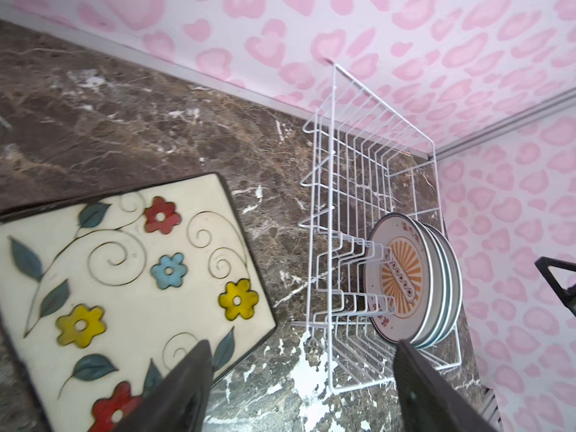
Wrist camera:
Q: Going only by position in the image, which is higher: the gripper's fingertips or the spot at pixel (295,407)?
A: The gripper's fingertips.
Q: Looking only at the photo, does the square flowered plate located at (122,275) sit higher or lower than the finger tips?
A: Higher.
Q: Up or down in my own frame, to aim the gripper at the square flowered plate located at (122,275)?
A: Down.
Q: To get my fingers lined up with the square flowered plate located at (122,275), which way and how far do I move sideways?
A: 18.0 cm to the left.
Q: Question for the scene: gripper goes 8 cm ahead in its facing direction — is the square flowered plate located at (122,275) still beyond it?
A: Yes.
